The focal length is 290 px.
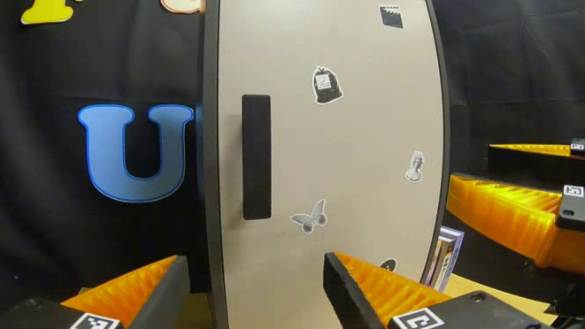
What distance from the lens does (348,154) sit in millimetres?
370

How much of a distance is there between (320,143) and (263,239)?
155 millimetres

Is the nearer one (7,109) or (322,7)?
(322,7)

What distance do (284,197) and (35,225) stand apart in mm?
758

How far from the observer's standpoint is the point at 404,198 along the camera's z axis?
0.414 metres

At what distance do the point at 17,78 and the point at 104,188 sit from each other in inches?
18.02

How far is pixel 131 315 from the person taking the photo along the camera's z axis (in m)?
0.084

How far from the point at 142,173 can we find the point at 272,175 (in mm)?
523

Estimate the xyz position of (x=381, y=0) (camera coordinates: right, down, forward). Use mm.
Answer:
(153, -282, 360)

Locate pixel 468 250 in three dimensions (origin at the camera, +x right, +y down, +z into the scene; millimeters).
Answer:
(867, 507, 1137)

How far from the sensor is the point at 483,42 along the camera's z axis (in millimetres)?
1004

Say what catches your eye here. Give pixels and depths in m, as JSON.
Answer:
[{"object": "tall beige cabinet", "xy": [328, 139], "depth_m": 0.358}, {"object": "black vertical handle", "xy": [256, 156], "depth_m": 0.304}]

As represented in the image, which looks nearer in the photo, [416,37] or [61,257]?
[416,37]

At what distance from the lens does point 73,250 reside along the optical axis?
24.04 inches

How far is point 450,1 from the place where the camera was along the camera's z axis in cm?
108.3

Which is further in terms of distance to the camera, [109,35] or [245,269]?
[109,35]

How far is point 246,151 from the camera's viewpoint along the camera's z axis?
30.0cm

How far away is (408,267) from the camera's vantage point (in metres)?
0.448
